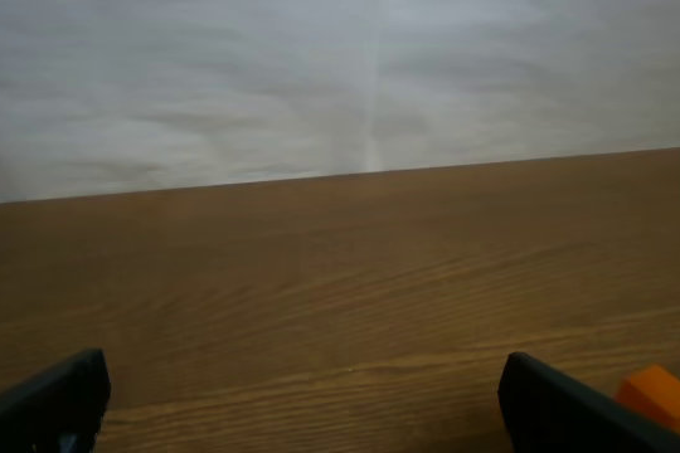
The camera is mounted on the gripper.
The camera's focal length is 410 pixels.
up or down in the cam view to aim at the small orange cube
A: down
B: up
A
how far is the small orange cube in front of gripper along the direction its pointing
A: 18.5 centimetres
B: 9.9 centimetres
B
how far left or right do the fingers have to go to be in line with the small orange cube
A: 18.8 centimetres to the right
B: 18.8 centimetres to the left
A
